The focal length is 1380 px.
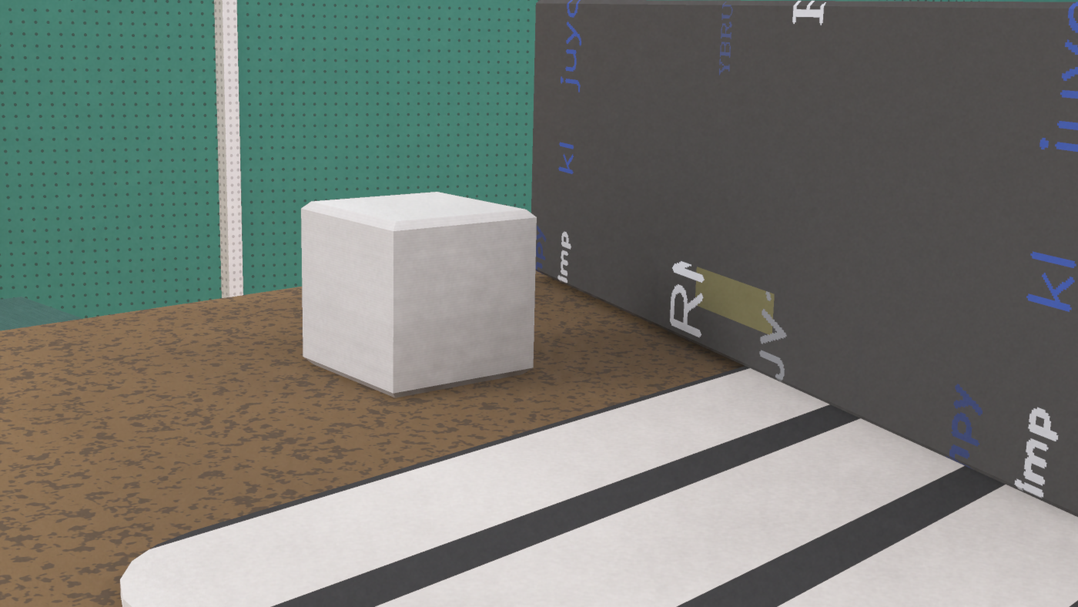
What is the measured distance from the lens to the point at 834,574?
150mm

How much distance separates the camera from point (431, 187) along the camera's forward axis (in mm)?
3195

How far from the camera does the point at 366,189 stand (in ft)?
10.301

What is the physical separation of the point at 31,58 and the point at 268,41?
488 millimetres

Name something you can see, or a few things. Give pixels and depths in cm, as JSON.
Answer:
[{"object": "block", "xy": [418, 290], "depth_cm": 21.7}]

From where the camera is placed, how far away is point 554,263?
30.9cm

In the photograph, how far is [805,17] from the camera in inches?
8.43

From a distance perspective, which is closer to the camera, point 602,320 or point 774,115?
point 774,115

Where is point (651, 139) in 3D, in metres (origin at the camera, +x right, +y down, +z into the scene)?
(0.021, -0.031, 0.263)

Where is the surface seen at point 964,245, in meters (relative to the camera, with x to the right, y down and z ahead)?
(0.057, -0.008, 0.184)

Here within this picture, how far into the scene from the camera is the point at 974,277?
0.182m

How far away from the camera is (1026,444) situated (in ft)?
0.574

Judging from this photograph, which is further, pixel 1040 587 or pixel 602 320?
pixel 602 320

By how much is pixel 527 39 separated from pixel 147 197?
0.933 meters

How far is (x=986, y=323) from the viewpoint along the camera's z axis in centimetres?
18.1

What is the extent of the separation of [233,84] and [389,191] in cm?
42.6

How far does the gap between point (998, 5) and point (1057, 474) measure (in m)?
0.059

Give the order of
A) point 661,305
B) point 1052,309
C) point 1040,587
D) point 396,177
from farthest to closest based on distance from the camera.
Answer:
point 396,177 > point 661,305 > point 1052,309 > point 1040,587
